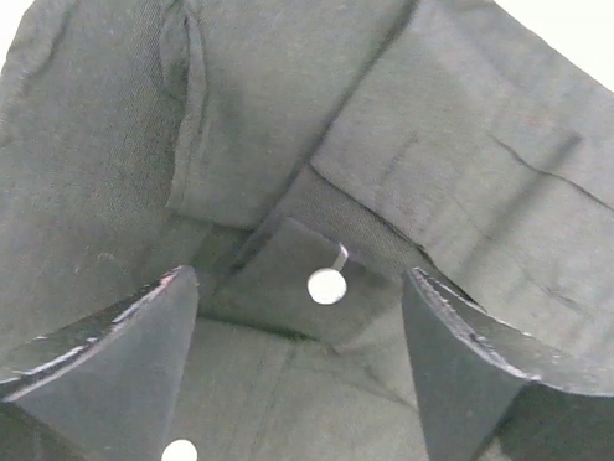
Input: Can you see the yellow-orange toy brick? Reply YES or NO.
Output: NO
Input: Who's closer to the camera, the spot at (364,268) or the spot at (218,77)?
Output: That would be the spot at (218,77).
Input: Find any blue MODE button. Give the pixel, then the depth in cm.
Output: No blue MODE button in view, so I can't say.
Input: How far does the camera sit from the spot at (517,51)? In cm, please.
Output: 17.3cm.
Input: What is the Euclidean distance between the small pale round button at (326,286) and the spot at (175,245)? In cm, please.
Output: Around 5.4cm, point to point.
